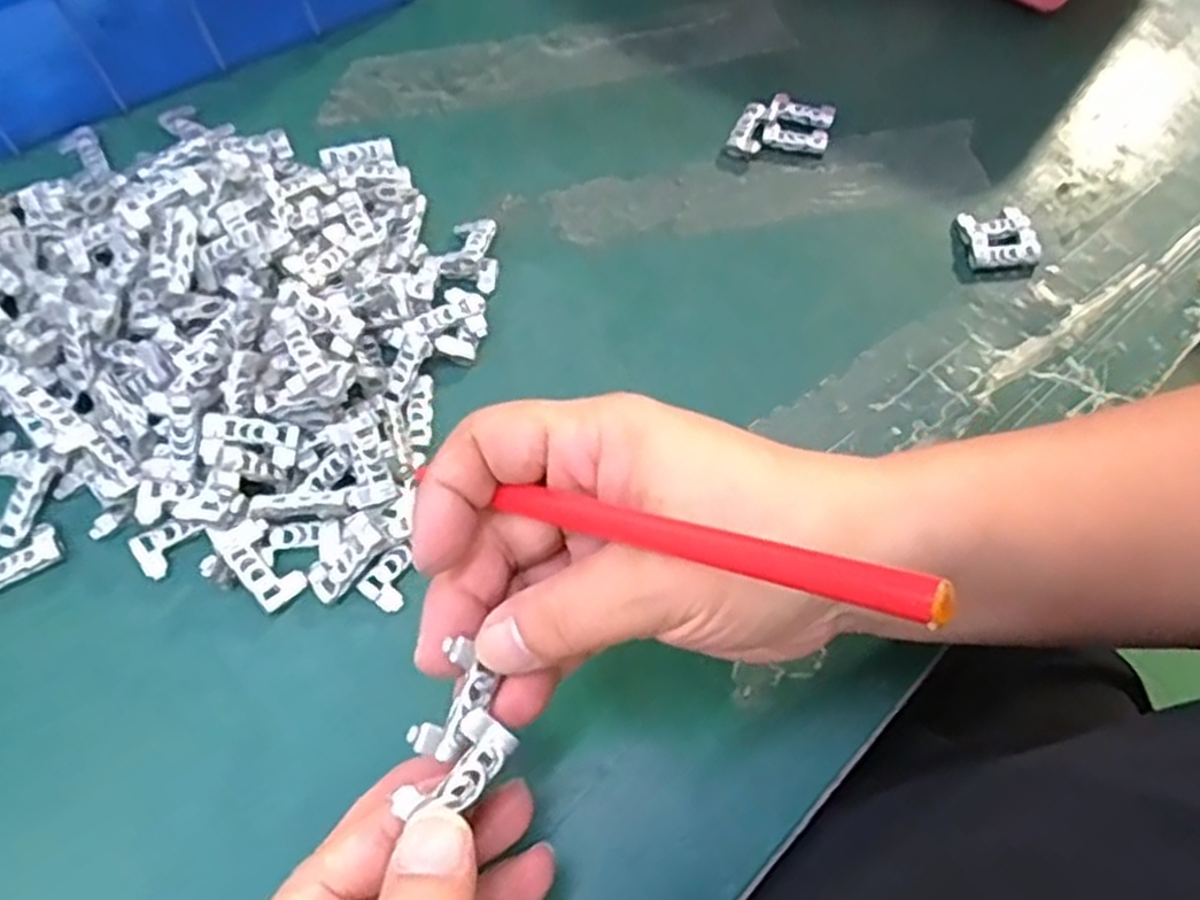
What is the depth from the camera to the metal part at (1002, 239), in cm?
37.9
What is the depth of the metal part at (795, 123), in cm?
40.6
